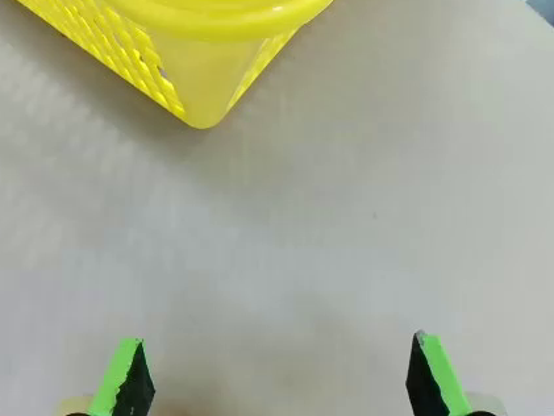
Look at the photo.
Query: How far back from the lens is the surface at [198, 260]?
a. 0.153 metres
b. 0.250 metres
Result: b
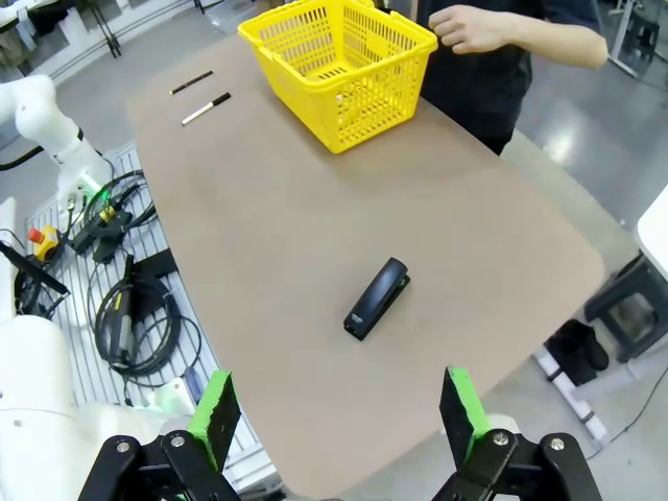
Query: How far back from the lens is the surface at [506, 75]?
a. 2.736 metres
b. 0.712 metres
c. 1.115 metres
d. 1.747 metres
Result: b
